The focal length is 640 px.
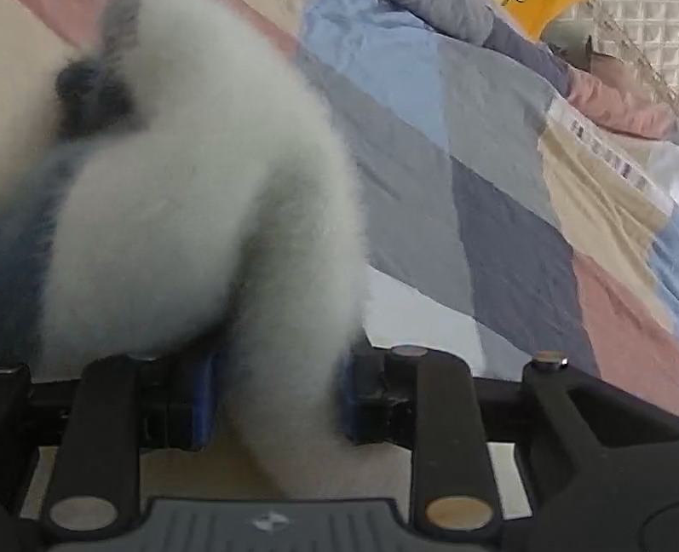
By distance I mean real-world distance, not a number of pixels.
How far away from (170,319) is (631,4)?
124.8cm

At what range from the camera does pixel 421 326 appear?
1.226 feet

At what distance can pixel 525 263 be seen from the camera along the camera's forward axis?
1.740 ft

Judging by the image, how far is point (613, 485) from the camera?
0.224 feet

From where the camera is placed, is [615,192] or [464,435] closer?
[464,435]

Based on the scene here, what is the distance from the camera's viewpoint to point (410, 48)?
2.062ft

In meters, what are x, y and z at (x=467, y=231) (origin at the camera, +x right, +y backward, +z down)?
(0.101, -0.497, -0.034)

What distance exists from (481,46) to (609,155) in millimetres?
225

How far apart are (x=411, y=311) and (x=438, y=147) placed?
219 millimetres

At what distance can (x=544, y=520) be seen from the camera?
64 millimetres

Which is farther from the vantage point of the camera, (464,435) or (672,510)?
(464,435)

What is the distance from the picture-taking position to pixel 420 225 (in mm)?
452

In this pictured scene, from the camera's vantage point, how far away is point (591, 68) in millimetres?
1081

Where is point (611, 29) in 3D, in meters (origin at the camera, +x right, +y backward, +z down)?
(0.548, -1.110, -0.461)

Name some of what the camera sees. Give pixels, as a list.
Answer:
- fluffy pale-grey garment (175, 188)

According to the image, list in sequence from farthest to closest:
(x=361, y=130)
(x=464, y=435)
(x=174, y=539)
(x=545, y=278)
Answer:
1. (x=545, y=278)
2. (x=361, y=130)
3. (x=464, y=435)
4. (x=174, y=539)

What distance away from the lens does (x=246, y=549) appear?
6.0cm

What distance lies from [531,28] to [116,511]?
3.224ft
